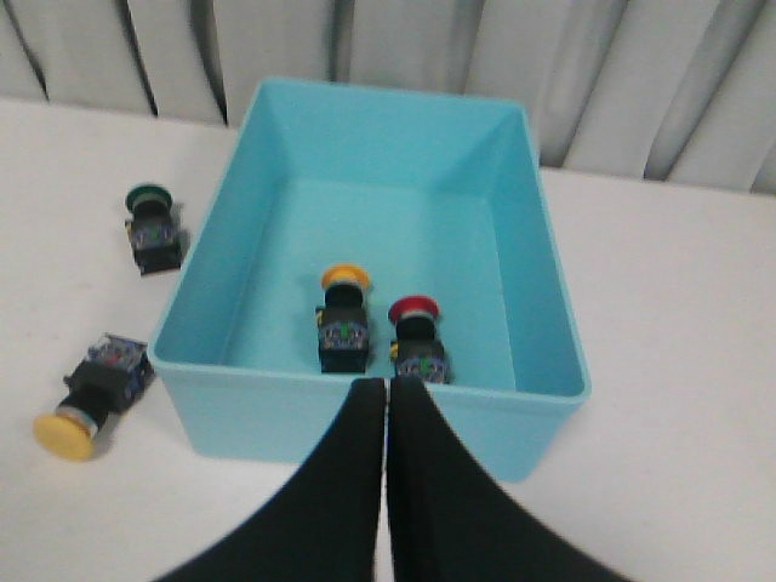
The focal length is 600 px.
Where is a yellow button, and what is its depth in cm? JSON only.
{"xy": [57, 433], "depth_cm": 36.4}
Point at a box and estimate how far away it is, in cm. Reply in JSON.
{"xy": [414, 187], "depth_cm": 59.8}
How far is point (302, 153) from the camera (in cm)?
57.5
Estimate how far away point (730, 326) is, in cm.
51.7
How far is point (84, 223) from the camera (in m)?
0.539
